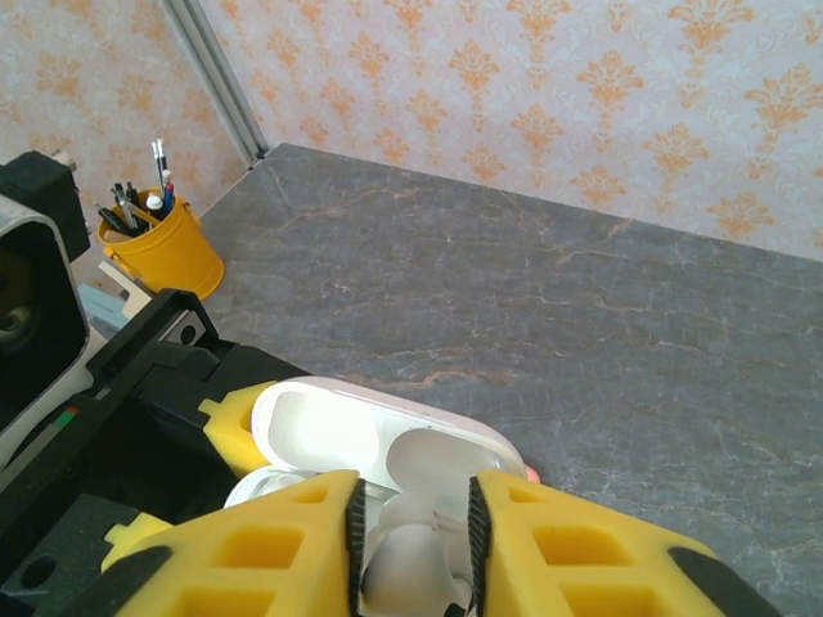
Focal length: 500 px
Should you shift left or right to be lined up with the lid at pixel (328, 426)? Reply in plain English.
From the hand's current position, the lid at pixel (328, 426) is to the left.
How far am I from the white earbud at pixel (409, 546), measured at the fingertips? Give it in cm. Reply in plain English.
The straight-line distance between the gripper tips and the white earbud at pixel (409, 546) is 0.9 cm.
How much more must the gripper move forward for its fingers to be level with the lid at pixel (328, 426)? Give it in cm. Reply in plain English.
In the pointing direction, the distance still to close between the jaws and the lid at pixel (328, 426) is 2.2 cm.
